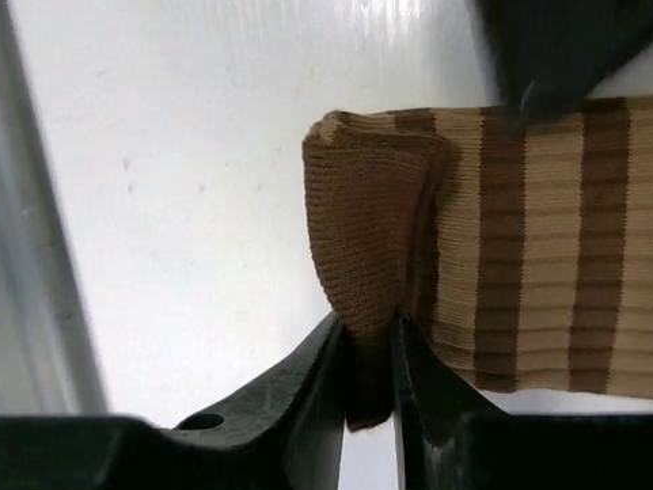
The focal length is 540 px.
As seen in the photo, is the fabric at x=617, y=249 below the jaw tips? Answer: No.
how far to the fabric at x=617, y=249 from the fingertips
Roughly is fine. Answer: 7 centimeters.
